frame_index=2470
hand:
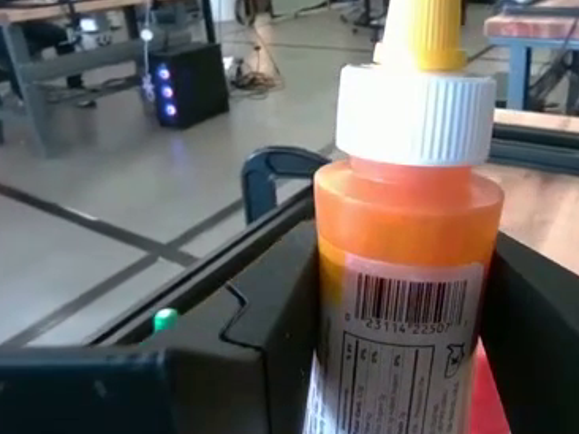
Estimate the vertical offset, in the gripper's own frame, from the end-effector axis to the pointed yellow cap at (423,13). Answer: Up by 50 millimetres
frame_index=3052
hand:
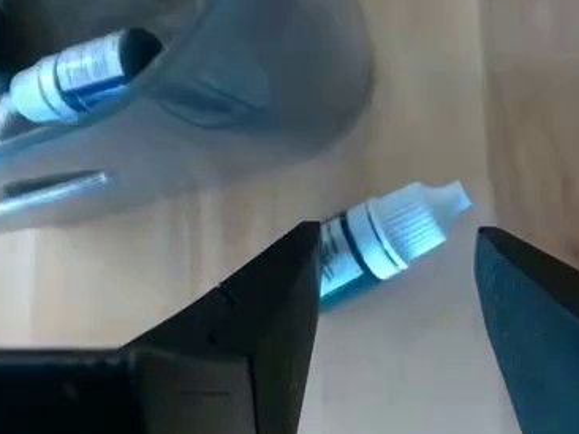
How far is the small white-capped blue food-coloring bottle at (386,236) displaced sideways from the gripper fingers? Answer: Left by 5 millimetres
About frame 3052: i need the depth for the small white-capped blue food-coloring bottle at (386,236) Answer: 103 millimetres
